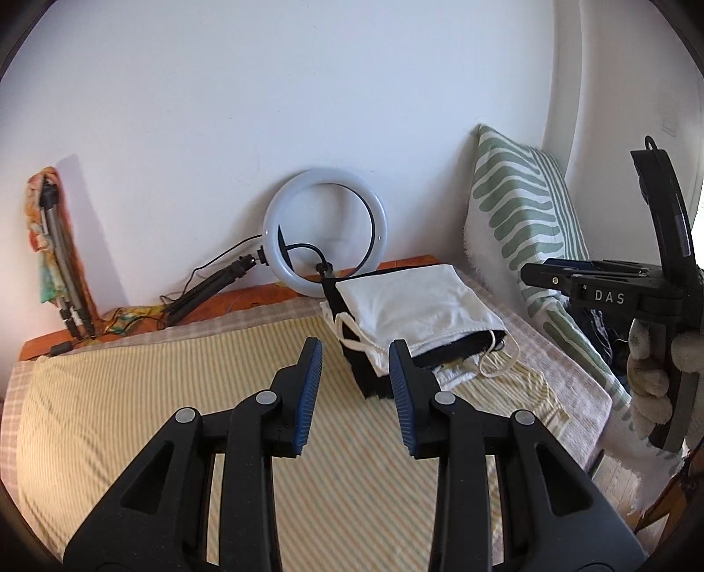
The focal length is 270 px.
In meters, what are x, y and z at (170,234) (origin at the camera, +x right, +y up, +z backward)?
(-0.326, 0.078, -0.402)

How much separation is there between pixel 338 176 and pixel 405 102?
23.1 centimetres

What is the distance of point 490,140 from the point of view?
1.959 feet

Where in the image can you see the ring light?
(326, 233)

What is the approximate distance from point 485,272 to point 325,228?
43.1 cm

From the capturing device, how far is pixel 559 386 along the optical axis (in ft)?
1.222

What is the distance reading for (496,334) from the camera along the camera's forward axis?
0.389 metres

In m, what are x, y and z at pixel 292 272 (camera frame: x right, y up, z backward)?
(-0.114, 0.011, -0.499)

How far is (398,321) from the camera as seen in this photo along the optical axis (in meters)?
0.380

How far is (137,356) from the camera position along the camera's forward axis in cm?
32.9

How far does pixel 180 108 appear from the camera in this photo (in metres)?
0.300

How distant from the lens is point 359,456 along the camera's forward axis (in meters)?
0.273

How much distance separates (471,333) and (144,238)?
1.881ft

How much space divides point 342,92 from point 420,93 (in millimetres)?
195

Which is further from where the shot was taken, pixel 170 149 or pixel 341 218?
pixel 341 218

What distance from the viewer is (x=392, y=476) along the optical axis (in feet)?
0.825

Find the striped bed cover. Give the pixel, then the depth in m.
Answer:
(176,379), 0.318 m

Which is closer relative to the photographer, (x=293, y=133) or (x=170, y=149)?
(x=170, y=149)

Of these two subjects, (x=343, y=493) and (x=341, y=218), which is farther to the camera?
(x=341, y=218)

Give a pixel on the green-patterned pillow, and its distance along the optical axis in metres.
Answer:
(524, 229), 0.579 metres
